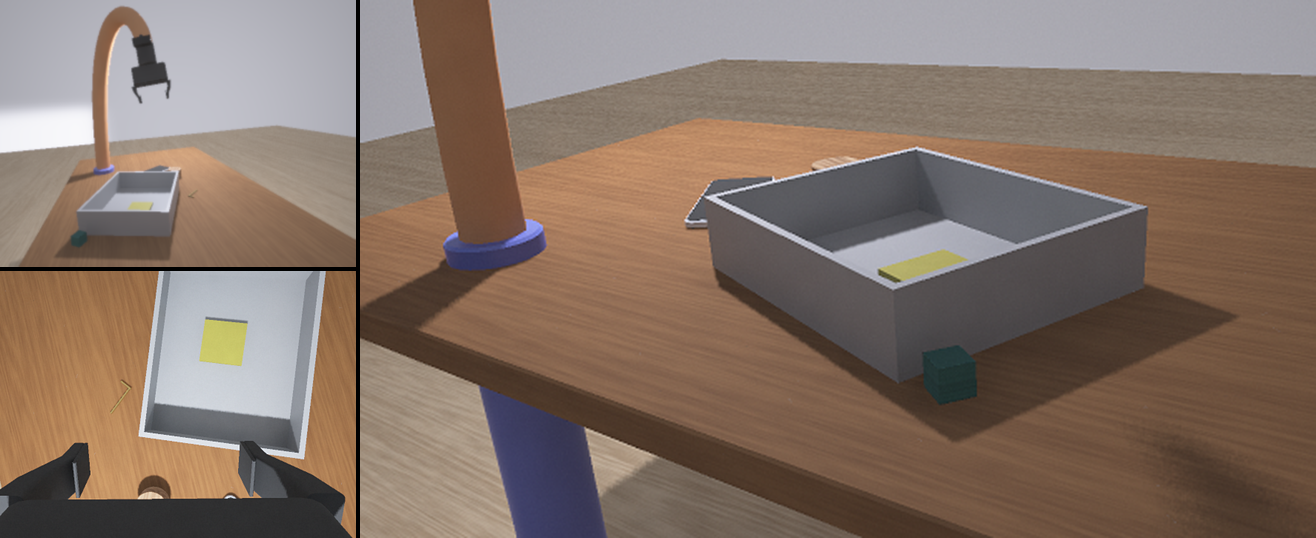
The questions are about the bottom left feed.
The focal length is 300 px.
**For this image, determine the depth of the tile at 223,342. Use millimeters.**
It's roughly 468 millimeters from the lens.

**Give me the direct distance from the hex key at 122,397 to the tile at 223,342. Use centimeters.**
It comes to 18.3 centimeters.

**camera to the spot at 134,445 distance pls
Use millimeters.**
Around 484 millimeters.

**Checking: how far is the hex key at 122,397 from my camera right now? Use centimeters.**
I'd estimate 48.4 centimeters.

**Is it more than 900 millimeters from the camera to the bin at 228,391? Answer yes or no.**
No.

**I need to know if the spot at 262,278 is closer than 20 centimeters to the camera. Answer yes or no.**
No.

